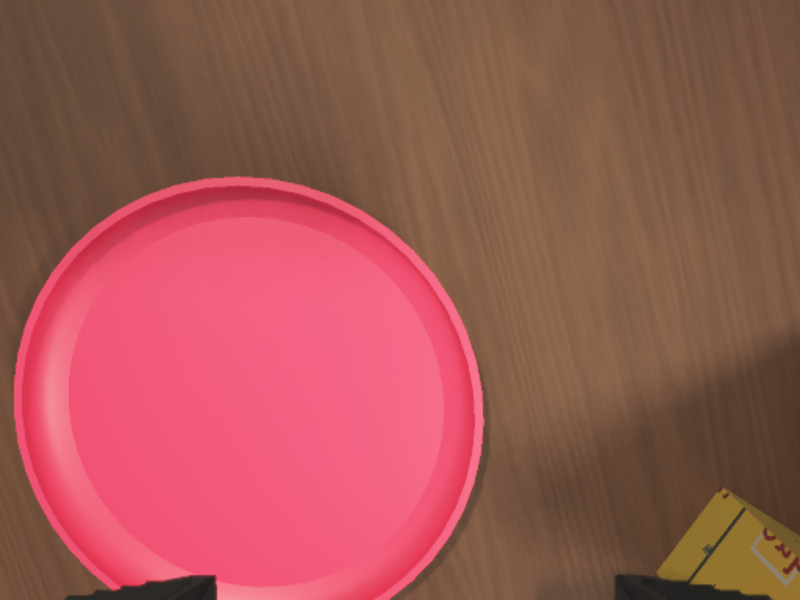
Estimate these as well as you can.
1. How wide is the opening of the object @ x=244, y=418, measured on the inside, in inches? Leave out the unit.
6.6
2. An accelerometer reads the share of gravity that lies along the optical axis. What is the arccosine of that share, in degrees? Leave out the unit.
8
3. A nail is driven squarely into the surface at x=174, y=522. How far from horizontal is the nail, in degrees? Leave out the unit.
90
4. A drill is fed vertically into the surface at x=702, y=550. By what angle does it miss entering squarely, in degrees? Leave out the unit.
90
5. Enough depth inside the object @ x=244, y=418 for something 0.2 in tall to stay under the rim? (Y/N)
Y
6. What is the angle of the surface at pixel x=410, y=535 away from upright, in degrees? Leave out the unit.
59
